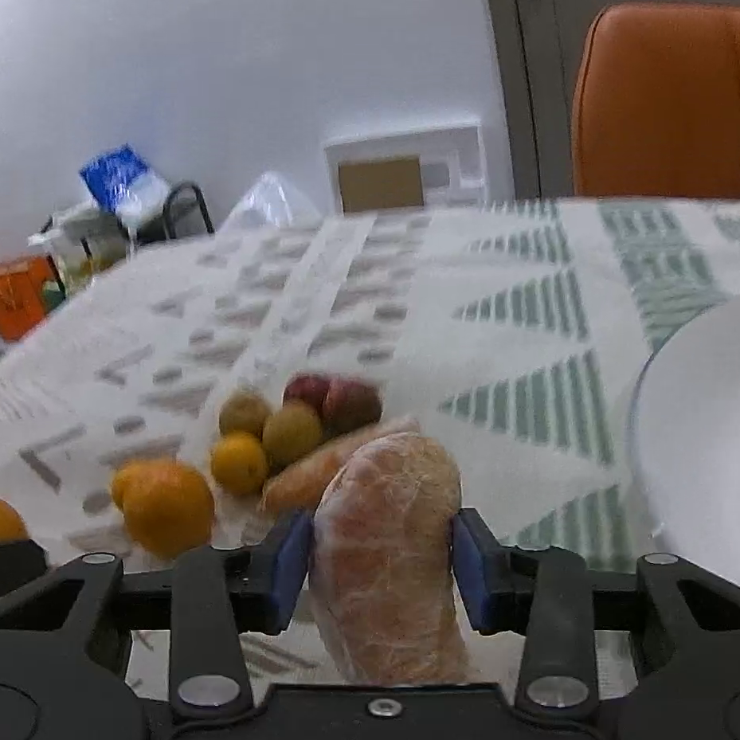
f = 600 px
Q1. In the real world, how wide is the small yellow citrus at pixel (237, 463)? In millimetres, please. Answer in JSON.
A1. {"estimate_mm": 24}

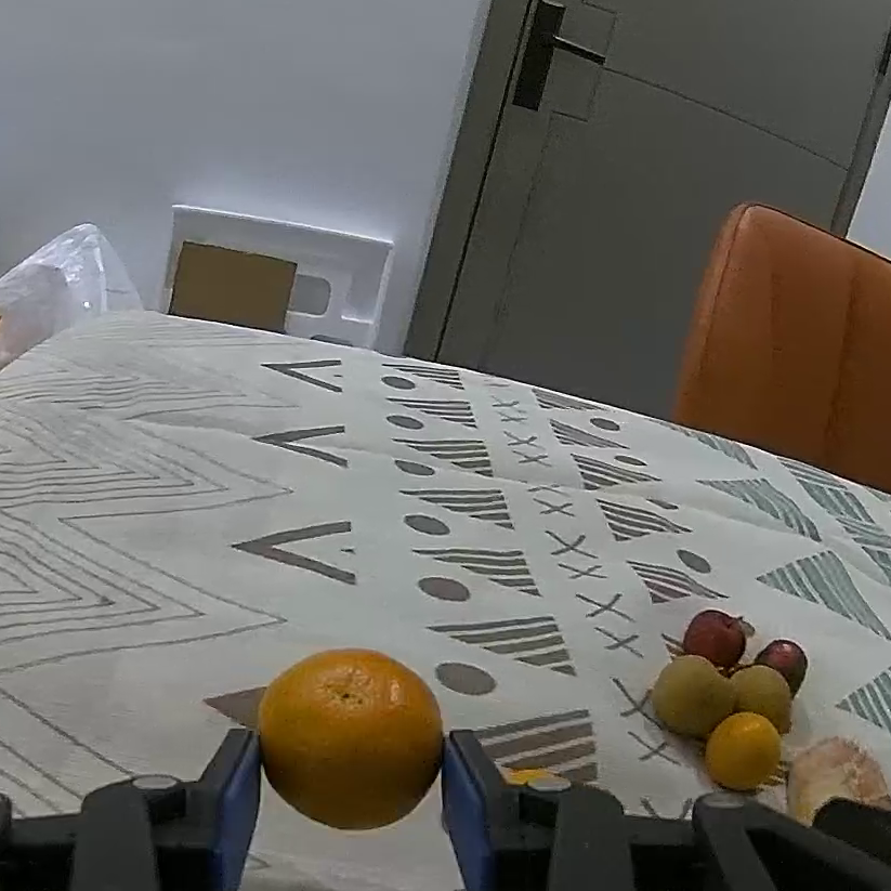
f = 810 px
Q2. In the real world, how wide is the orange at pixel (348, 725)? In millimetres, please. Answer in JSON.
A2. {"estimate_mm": 33}

